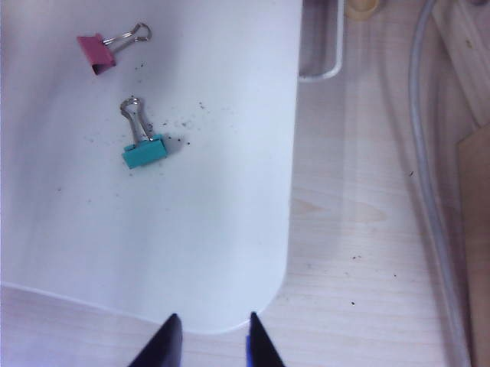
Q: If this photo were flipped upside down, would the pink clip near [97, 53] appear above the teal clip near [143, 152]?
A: no
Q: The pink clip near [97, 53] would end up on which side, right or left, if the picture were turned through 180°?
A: right
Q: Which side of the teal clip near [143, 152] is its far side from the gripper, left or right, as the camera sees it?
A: left
